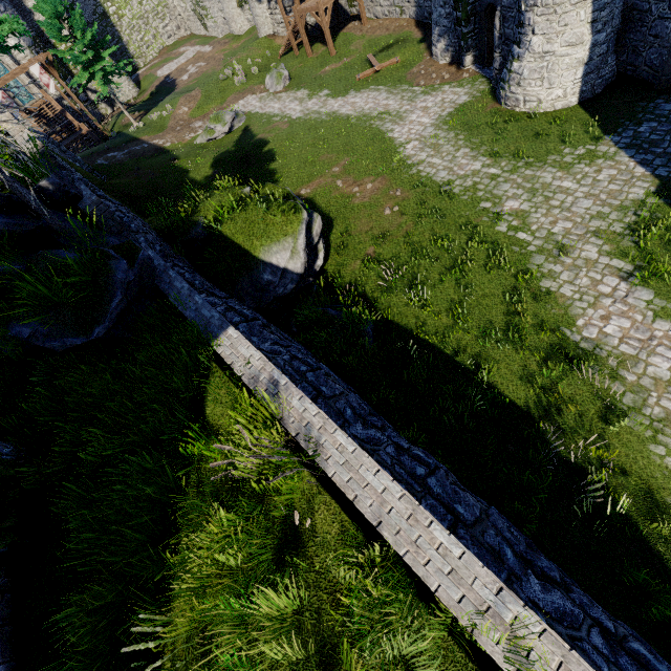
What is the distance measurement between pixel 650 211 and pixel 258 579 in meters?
13.7

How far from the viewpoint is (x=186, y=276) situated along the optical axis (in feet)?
29.5

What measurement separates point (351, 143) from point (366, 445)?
712 inches

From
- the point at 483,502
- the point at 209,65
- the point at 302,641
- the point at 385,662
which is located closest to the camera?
the point at 385,662

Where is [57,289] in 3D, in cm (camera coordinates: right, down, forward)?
(-500, -82, 603)

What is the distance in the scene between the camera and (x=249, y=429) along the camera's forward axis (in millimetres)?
4887

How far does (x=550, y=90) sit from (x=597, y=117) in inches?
94.4

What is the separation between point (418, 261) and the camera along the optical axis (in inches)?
475

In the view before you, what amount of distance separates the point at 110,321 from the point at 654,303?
12439 millimetres

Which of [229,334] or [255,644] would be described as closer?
[255,644]

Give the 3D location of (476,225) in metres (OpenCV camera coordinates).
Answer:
(5.07, -3.94, 12.07)

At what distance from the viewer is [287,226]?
10.3m

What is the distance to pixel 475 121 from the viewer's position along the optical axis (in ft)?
51.3

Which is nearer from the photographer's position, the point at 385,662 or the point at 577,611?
the point at 385,662

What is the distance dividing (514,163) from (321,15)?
21424 mm

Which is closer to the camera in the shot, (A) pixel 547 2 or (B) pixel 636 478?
(B) pixel 636 478

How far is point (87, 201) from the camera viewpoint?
8664 mm

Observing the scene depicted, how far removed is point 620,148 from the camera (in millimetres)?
11789

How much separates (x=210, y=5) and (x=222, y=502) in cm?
6100

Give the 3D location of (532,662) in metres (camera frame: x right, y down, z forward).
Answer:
(1.49, 2.47, 2.54)

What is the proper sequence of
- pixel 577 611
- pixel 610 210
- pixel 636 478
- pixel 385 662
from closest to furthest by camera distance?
pixel 385 662, pixel 577 611, pixel 636 478, pixel 610 210

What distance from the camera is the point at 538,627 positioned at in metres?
2.79

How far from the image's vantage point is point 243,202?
11133 millimetres
